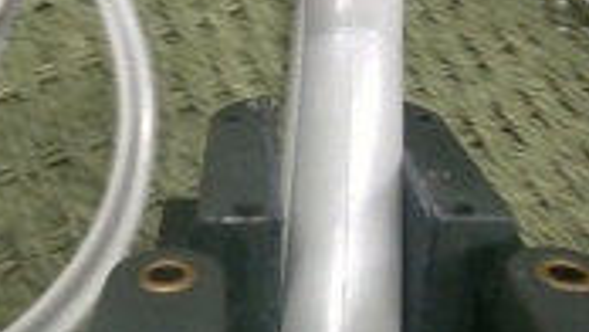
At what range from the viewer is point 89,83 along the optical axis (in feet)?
0.706

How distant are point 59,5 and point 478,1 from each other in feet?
0.452

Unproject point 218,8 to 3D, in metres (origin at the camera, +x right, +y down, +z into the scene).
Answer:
(-0.024, -0.050, 0.231)

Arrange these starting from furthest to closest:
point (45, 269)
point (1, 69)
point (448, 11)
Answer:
1. point (448, 11)
2. point (1, 69)
3. point (45, 269)

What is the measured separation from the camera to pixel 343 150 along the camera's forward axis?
0.091 m

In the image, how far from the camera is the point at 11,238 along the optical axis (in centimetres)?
19.4

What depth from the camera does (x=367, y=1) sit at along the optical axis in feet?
0.322

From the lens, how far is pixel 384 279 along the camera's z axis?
86mm

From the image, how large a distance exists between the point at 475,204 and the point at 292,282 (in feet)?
0.074

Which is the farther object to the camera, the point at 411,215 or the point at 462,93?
the point at 462,93

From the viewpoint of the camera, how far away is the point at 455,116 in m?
0.227

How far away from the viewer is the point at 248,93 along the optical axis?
220 mm

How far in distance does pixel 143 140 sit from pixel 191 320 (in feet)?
0.485

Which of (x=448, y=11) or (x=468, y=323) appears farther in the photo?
(x=448, y=11)

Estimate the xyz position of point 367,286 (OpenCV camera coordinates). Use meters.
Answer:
(0.008, 0.013, 0.085)

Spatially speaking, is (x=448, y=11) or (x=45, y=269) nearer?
(x=45, y=269)

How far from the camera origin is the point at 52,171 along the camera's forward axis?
203 mm

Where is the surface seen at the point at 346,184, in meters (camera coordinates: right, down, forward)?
(0.006, 0.002, 0.089)

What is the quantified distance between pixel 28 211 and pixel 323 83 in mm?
130

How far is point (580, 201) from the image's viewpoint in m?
0.221

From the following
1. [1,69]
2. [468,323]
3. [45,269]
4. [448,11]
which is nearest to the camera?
[468,323]

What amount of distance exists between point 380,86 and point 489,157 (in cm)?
13.6
